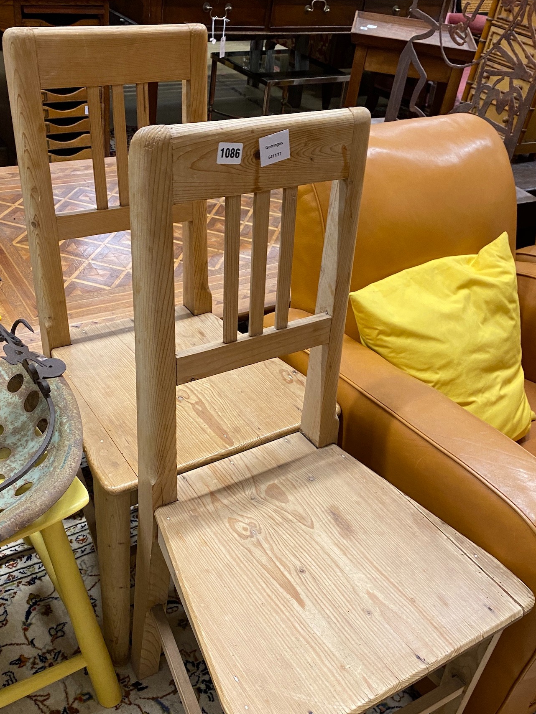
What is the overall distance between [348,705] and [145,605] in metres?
0.50

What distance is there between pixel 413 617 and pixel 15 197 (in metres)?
1.72

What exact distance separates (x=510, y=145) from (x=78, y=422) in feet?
5.22

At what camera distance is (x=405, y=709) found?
41.0 inches

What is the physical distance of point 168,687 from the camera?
51.6 inches

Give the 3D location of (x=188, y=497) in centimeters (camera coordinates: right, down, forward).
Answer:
(-13, 22, 103)

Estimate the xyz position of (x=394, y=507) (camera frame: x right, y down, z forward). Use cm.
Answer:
(20, 24, 106)

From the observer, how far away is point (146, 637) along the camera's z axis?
1.22 metres

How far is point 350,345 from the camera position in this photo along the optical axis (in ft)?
4.32

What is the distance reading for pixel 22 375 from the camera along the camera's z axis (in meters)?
1.08

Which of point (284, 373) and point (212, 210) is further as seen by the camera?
point (212, 210)

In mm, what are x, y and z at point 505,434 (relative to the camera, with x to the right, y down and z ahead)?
(450, 148, 1256)

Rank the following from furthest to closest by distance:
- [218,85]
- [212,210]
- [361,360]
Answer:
[218,85], [212,210], [361,360]

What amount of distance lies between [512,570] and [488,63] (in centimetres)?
161

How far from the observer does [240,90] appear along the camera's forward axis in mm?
4710

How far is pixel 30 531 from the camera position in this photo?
950 mm

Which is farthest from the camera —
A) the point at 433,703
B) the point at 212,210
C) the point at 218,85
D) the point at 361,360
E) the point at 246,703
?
the point at 218,85

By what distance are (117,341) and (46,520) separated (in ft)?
1.49

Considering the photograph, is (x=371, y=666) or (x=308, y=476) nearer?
(x=371, y=666)

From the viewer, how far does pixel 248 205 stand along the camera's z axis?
2.24 m

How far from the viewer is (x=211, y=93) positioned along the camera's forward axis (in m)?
3.66

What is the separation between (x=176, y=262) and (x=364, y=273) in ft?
2.34

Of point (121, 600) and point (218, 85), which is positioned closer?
point (121, 600)
